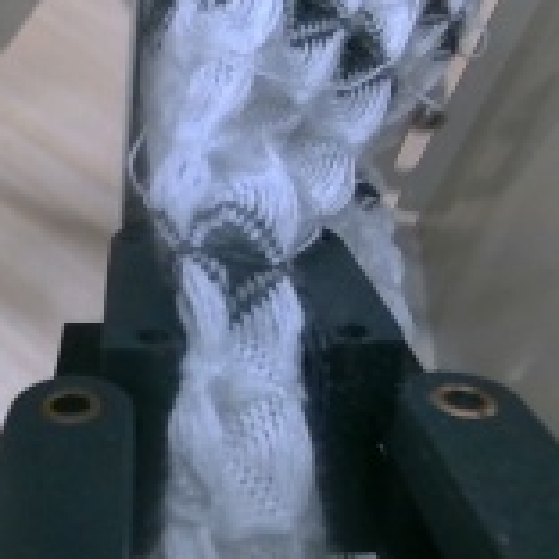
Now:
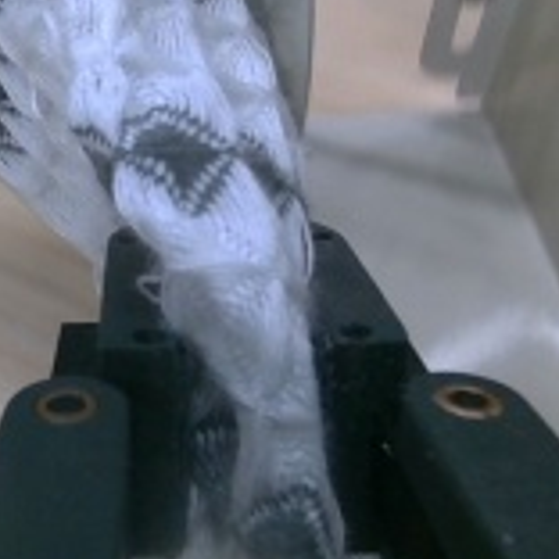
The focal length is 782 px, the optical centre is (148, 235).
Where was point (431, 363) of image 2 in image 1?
hidden
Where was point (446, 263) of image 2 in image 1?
hidden
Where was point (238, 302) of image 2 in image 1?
hidden
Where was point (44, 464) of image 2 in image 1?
on the gripper
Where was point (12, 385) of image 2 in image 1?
out of view
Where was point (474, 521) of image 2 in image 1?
on the gripper
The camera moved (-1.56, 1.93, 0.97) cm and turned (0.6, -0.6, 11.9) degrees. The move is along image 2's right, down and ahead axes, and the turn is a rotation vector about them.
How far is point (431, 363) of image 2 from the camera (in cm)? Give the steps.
Match in image 1: hidden, so can't triangulate
Estimated depth ≈ 18.9 cm
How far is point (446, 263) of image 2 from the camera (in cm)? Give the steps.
Match in image 1: hidden, so can't triangulate
Estimated depth ≈ 20.5 cm
